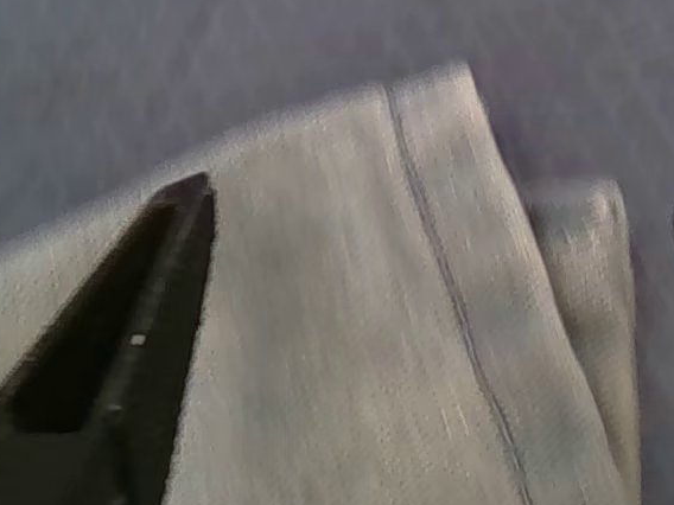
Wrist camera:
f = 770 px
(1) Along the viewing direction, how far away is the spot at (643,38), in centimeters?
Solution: 13.8
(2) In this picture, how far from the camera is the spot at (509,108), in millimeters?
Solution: 142
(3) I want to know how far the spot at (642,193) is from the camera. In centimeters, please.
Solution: 13.6
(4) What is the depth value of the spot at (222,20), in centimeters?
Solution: 15.6
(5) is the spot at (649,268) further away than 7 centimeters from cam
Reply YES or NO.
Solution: YES
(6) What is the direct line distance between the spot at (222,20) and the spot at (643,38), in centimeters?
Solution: 8.5
